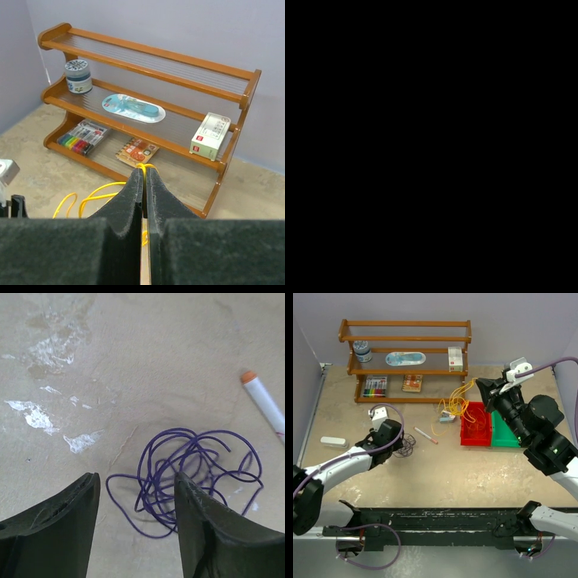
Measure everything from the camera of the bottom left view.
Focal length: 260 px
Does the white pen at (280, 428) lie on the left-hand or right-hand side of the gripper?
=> right
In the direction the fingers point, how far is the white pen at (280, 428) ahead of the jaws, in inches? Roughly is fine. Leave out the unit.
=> 3
